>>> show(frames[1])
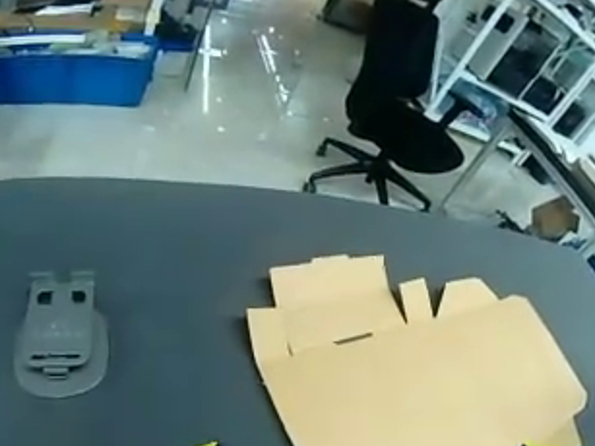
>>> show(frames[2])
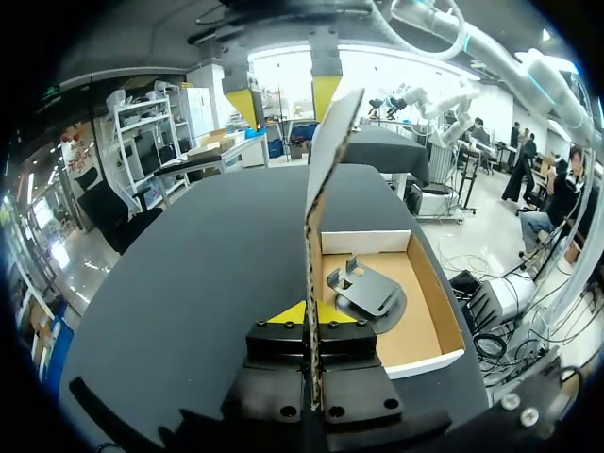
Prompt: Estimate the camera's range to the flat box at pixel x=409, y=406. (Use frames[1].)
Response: 1.1 feet

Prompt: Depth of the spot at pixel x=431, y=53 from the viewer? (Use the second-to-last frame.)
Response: 6.0 feet

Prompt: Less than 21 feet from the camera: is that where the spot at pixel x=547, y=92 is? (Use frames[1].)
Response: Yes

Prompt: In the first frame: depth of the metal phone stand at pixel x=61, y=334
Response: 0.9 feet

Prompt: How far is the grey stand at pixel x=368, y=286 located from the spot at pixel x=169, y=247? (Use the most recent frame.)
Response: 1.3 feet

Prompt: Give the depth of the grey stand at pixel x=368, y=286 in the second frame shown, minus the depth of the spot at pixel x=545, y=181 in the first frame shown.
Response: -10.3 feet

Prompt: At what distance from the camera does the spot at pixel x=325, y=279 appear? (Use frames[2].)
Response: 0.9 feet

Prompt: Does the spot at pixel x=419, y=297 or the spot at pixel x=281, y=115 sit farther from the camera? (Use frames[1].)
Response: The spot at pixel x=281, y=115

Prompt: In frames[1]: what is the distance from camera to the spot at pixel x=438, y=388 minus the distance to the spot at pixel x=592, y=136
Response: -8.8 feet

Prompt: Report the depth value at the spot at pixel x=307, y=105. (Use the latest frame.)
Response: 12.5 feet

